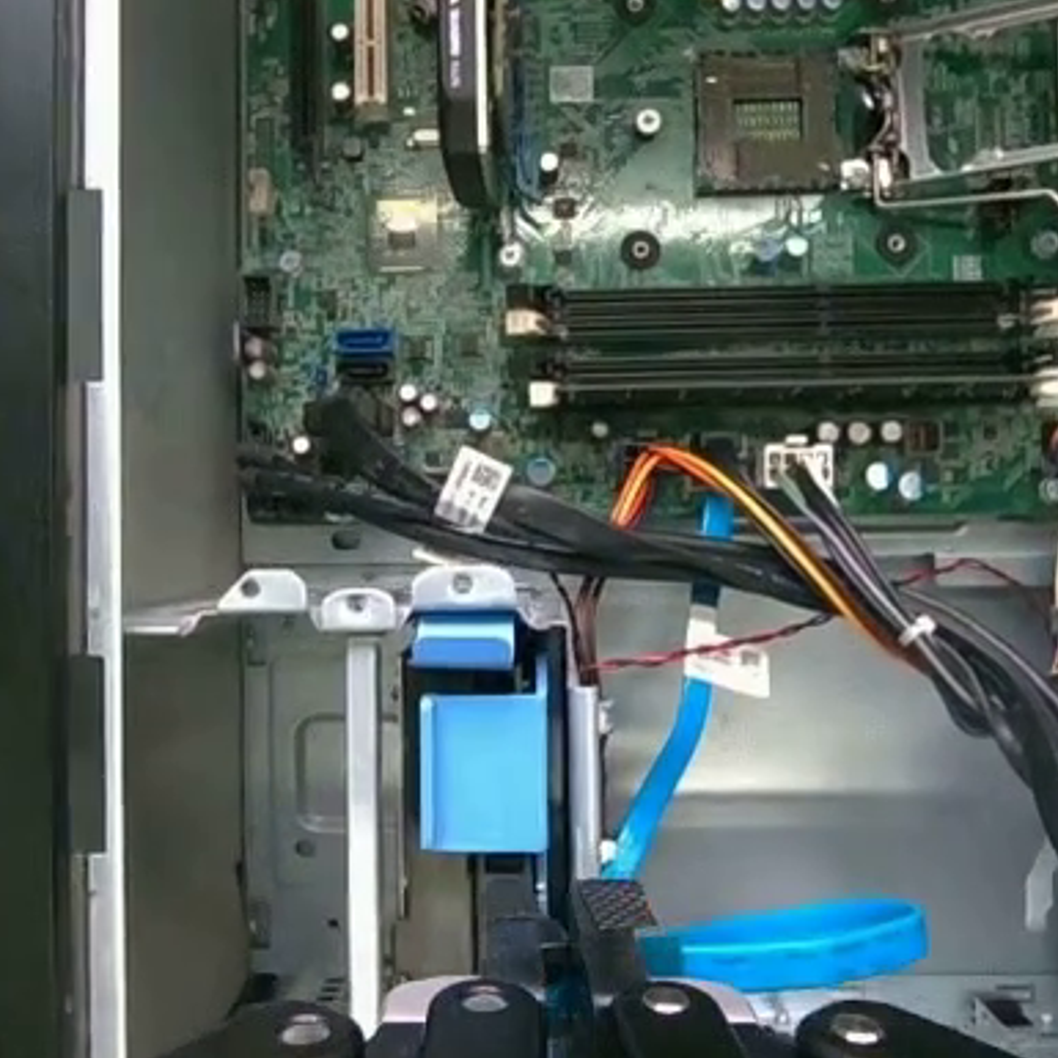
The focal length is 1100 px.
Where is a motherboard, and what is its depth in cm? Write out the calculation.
Position in the image: (586, 152)
Endpoints: (243, 179), (1056, 179)
Apparent size = 1056 − 243 = 813 px
Actual size ≈ 23.5 cm
Distance = focal length × actual size / apparent size = 1100 × 23.5 / 813 = 31.8 cm
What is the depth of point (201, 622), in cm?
19.0
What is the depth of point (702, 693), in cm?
26.9
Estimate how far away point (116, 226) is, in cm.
17.9
